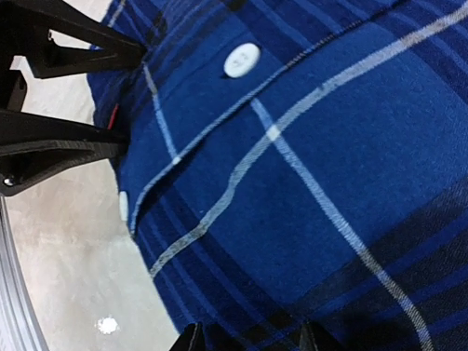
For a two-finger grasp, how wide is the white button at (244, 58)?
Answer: For the white button at (244, 58), the width is 0.5 in.
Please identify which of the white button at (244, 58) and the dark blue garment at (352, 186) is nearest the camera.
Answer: Of the dark blue garment at (352, 186) and the white button at (244, 58), the one nearer the lens is the dark blue garment.
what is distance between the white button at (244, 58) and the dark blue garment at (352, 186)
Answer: The white button at (244, 58) and the dark blue garment at (352, 186) sit about 2.0 in from each other.
